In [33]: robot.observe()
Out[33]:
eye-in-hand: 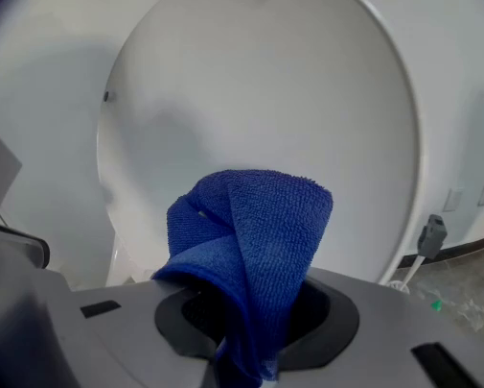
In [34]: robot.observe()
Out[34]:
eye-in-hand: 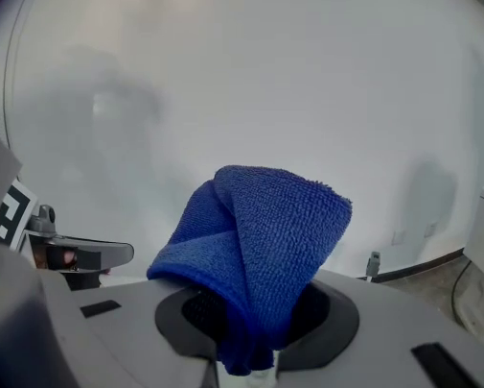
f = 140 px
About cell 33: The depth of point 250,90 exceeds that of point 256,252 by 6.9cm.
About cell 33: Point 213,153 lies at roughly 16.7cm from the camera.
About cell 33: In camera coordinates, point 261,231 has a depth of 7.7cm.
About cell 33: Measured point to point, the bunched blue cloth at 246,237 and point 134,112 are 23.3cm apart.
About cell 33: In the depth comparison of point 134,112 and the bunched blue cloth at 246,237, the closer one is the bunched blue cloth at 246,237.
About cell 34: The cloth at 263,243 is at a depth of 7.4cm.
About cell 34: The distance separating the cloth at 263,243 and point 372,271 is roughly 73.3cm.
